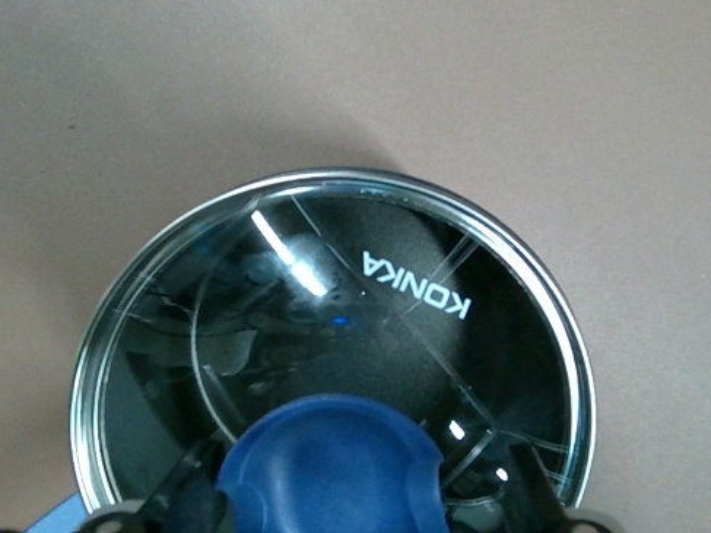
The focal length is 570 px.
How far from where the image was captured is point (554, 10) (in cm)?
24.5

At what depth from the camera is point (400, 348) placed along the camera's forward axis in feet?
0.73

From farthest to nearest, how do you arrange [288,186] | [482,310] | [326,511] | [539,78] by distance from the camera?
1. [539,78]
2. [482,310]
3. [288,186]
4. [326,511]

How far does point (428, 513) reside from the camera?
5.71 inches

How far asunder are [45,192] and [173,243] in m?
0.12

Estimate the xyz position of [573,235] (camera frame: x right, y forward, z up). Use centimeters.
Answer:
(10.3, 26.1, 1.5)

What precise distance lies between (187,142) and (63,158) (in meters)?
0.05

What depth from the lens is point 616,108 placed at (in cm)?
25.1

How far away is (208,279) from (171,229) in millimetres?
26

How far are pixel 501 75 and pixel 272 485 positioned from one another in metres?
0.20

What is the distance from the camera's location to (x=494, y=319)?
20.3cm

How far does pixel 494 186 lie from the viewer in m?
0.26

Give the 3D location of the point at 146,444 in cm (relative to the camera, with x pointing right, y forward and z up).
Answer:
(-7.2, 20.1, -6.2)

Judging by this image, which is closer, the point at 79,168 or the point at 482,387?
the point at 482,387

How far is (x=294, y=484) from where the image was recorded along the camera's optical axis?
15.1 cm

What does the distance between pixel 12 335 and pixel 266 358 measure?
132mm

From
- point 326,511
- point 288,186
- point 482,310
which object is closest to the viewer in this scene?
point 326,511

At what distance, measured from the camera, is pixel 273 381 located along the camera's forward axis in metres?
0.22

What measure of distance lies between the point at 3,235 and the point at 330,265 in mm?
157

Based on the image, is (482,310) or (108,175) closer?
(482,310)

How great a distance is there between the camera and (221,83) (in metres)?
0.25

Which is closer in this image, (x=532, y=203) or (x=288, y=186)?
(x=288, y=186)

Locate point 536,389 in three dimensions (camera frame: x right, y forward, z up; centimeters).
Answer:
(6.4, 19.4, -4.3)
